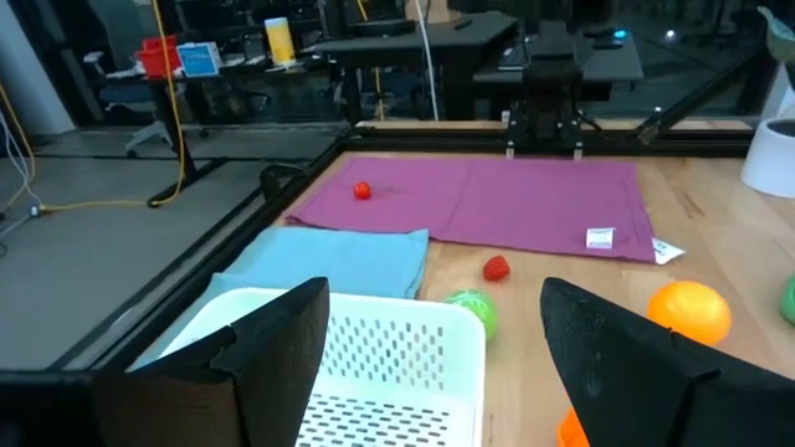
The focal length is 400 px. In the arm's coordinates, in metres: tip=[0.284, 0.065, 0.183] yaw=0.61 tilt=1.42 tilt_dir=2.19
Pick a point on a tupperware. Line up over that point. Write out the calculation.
Tupperware: pixel (360, 360)
Where the gripper would land: below the image
Error right in the image ≈ -0.053 m
Error up in the image ≈ 0.130 m
Image right, in the arm's axes = (cos(yaw), sin(yaw)) = (cos(0.61), sin(0.61)) = (0.820, 0.573)
Image up, in the arm's axes = (-sin(yaw), cos(yaw)) = (-0.573, 0.820)
Move = error right × image right + error up × image up = -0.053 × (0.820, 0.573) + 0.130 × (-0.573, 0.820) = (-0.118, 0.076) m
Goal = tip + move = (0.284, 0.065) + (-0.118, 0.076) = (0.166, 0.141) m
Distance to move = √((-0.118)² + 0.076²) = 0.140 m
Lined up to begin with (within 0.02 m)? 0.140 ≥ 0.02, so no
